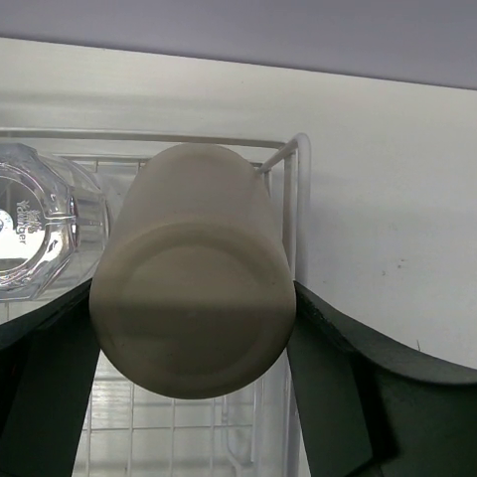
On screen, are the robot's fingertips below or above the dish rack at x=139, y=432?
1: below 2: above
2
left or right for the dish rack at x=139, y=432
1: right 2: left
2
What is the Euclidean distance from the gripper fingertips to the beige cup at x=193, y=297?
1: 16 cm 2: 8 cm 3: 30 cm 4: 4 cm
4
